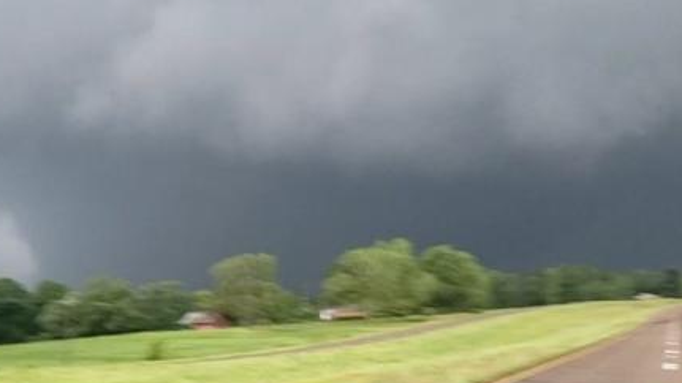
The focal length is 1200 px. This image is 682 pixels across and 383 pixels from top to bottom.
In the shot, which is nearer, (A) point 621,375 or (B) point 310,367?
(A) point 621,375

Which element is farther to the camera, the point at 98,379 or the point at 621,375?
the point at 98,379

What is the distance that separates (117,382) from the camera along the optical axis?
37142mm

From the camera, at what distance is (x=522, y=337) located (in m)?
72.5

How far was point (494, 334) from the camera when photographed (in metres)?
79.7

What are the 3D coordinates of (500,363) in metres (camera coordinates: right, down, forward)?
(4.37, 4.70, 32.98)

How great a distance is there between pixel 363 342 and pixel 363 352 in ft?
65.2

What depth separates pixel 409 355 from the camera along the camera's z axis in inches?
2070

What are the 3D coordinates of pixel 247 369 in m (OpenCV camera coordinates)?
(-3.35, 6.40, 43.02)

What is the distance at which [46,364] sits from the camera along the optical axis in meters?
69.0

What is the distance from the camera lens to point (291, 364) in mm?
45001

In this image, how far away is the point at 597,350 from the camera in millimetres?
42100

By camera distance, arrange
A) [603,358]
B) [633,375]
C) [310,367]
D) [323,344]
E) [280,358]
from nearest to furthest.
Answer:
[633,375] → [603,358] → [310,367] → [280,358] → [323,344]

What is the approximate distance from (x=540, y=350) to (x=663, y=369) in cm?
1161

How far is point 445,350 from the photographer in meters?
58.5

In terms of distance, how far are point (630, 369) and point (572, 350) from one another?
40.6 feet

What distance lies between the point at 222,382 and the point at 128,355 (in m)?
41.2

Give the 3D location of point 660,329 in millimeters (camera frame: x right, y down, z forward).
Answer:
(17589, 7632, 66608)

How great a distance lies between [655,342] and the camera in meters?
48.4

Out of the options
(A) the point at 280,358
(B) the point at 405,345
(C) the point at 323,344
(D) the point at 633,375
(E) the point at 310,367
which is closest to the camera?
(D) the point at 633,375

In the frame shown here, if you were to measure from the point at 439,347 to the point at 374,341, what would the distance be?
13.8 metres

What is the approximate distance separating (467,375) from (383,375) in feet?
6.78

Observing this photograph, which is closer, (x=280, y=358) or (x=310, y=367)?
(x=310, y=367)
